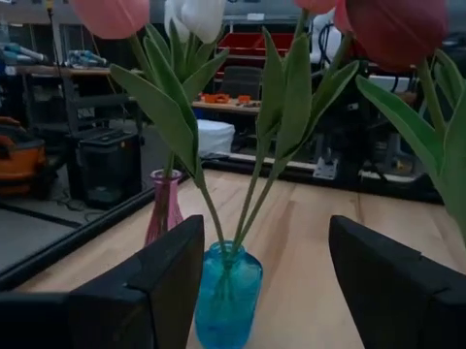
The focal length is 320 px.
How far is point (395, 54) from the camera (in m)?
0.139
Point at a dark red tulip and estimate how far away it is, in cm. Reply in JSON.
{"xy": [398, 25], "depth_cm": 13.2}
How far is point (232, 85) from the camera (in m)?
3.588
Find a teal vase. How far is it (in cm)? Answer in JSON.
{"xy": [232, 276], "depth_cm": 28.8}
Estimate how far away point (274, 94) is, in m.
0.213
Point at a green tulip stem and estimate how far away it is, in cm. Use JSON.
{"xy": [424, 69], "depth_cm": 14.3}
